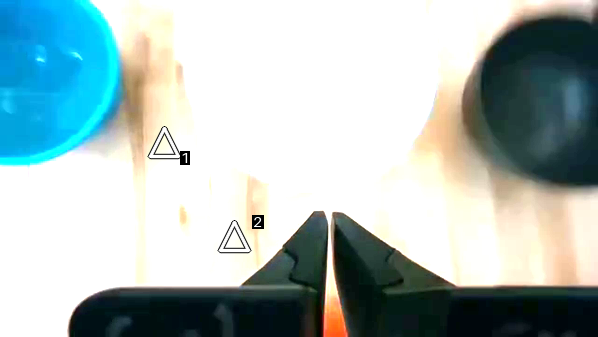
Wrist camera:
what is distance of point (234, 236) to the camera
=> 0.291 metres
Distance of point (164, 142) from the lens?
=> 0.298 metres
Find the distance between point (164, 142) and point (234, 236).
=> 0.115 metres
